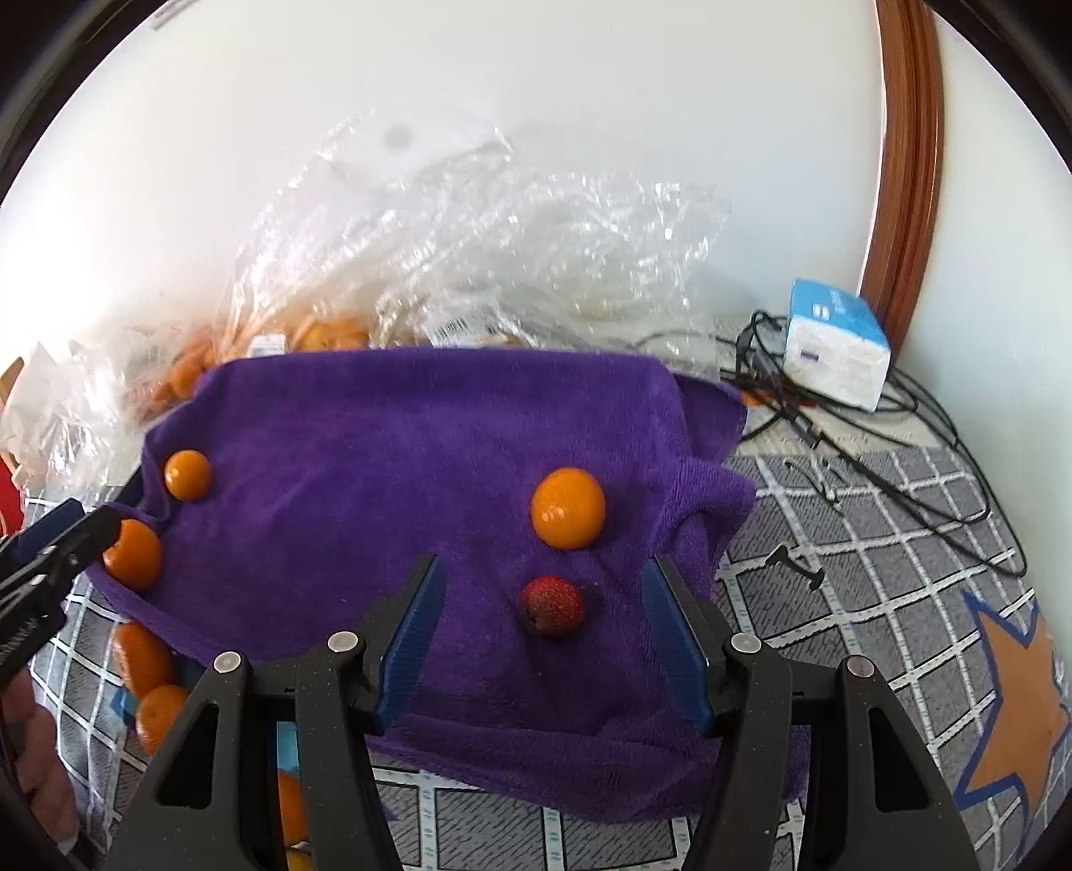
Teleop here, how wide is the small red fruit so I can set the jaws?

2.1 cm.

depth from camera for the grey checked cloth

17.0 cm.

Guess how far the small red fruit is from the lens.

13.8 cm.

